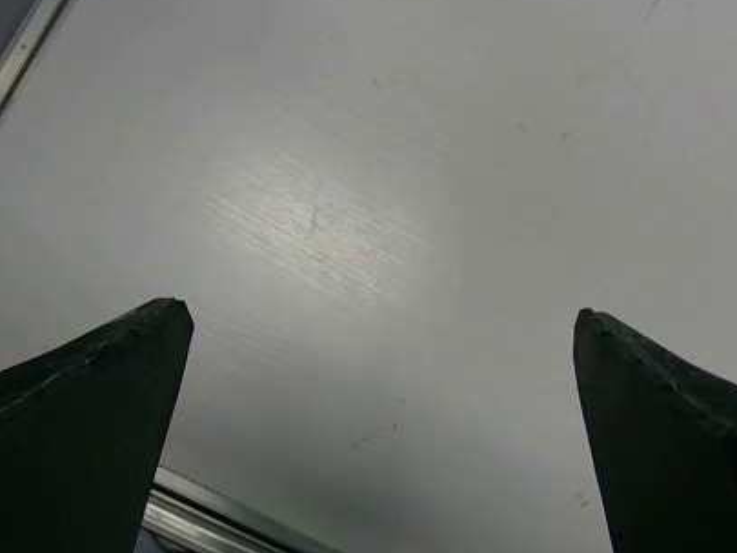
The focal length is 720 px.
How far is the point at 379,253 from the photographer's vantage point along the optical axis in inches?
16.06

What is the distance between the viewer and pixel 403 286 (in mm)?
407

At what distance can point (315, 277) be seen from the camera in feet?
1.33

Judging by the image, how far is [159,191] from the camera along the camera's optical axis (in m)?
0.40

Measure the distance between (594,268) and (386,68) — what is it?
6.65 inches

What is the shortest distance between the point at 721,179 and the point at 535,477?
21.0 cm

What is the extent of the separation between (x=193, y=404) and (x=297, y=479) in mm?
70

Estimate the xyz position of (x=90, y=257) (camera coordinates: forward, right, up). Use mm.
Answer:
(401, -153, 11)

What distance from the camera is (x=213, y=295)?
1.321 ft

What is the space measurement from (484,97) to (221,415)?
23.6 cm

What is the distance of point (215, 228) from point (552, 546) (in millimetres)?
261

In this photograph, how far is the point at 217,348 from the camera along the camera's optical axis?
401 mm

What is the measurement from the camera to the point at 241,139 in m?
0.41

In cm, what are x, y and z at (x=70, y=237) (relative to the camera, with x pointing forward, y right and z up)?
(40.1, -16.4, 2.2)

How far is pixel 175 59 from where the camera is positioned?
1.340 feet

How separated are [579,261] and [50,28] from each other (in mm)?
333

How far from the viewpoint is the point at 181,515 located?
1.291ft

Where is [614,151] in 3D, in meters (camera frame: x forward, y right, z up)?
(0.417, 0.147, 0.075)
